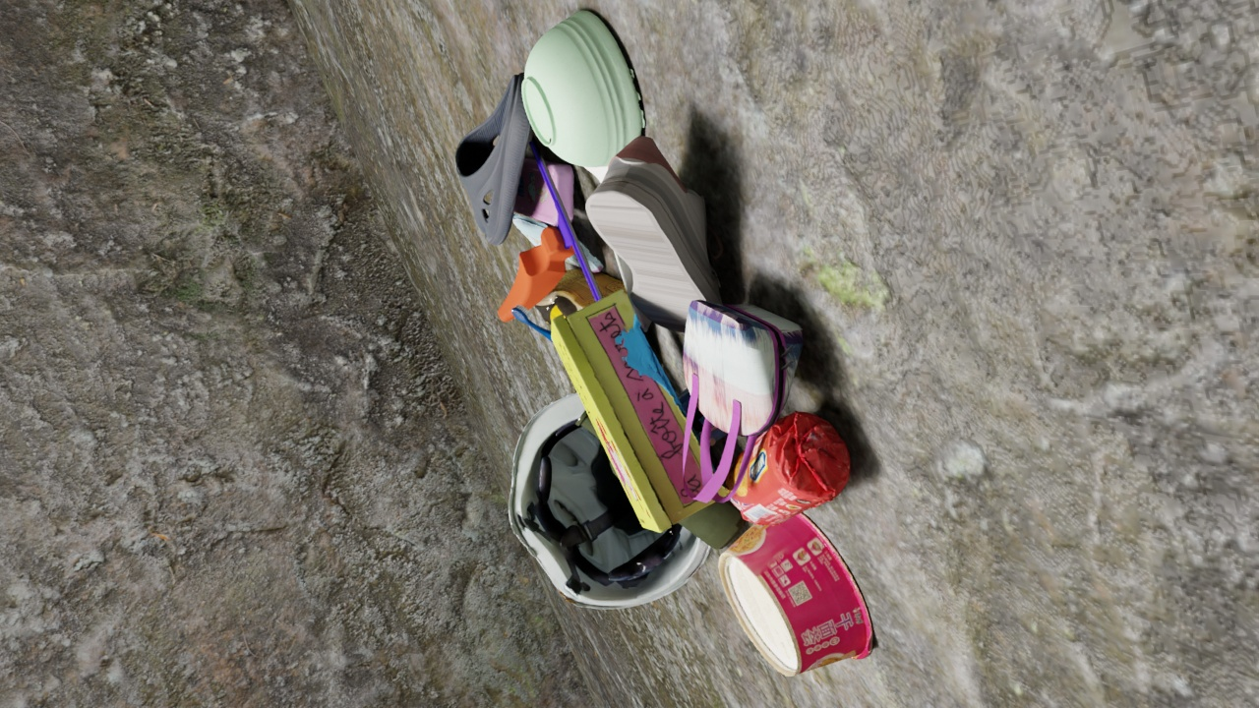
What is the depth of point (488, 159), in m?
1.03
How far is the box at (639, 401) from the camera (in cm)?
87.4
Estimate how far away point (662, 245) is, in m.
0.77
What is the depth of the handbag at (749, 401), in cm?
76.6
